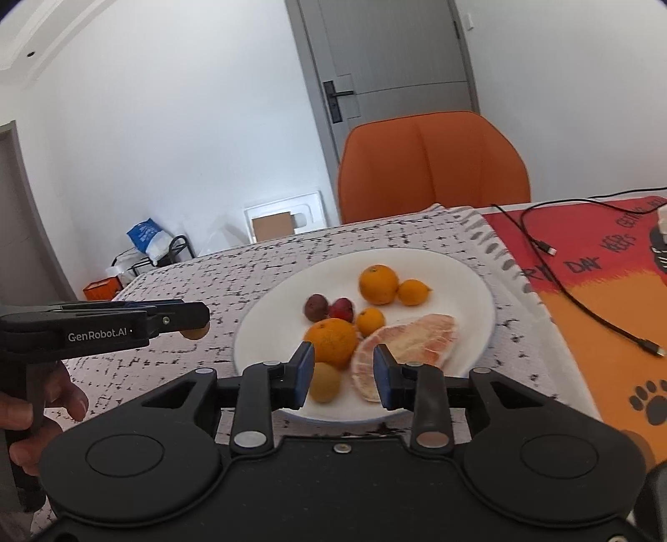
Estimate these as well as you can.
How far from the camera would you say the brown round fruit located at (324,382) is?
[A] 0.38 m
[B] 0.20 m
Answer: B
Does the camera see the spot at (93,144) at a greater distance than the red-orange mat located at (604,292)?
[A] No
[B] Yes
Answer: B
how about the spot at (192,194), is it farther than 0.7 m from the camera
[A] Yes
[B] No
Answer: A
Depth-wise, the spot at (362,9) or the spot at (167,86): which comes first?
[A] the spot at (362,9)
[B] the spot at (167,86)
Answer: A
Estimate depth: the spot at (179,140).
[A] 0.55 m
[B] 1.57 m
[C] 0.78 m
[D] 1.10 m
Answer: B
What is the depth value of the spot at (372,9)?
[A] 1.18 m
[B] 0.33 m
[C] 0.62 m
Answer: A
What's the camera depth reading for the spot at (411,90)?
[A] 1.39 m
[B] 0.75 m
Answer: A
I need the actual distance from the brown round fruit located at (324,382) to the red-orange mat located at (604,292), not the on-screen one.
[A] 0.42 m
[B] 0.63 m
[C] 0.28 m
Answer: C
